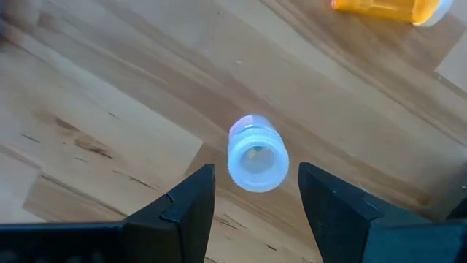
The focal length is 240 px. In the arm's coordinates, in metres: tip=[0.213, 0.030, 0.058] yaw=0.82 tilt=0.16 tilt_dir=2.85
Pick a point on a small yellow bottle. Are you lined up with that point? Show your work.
Small yellow bottle: pixel (420, 12)
Spot straight below the gripper: (259, 134)
Gap right in the image ≈ 0.105 m
Gap up in the image ≈ 0.087 m
Image right, in the arm's axes = (cos(yaw), sin(yaw)) = (cos(0.82), sin(0.82)) = (0.682, 0.731)
Image up, in the arm's axes = (-sin(yaw), cos(yaw)) = (-0.731, 0.682)
Move = gap right × image right + gap up × image up = 0.105 × (0.682, 0.731) + 0.087 × (-0.731, 0.682) = (0.008, 0.136) m
Goal = tip + move = (0.213, 0.030) + (0.008, 0.136) = (0.221, 0.166) m
Length of the move = √(0.008² + 0.136²) = 0.136 m
Lined up (within 0.02 m)? 0.136 ≥ 0.02, so no
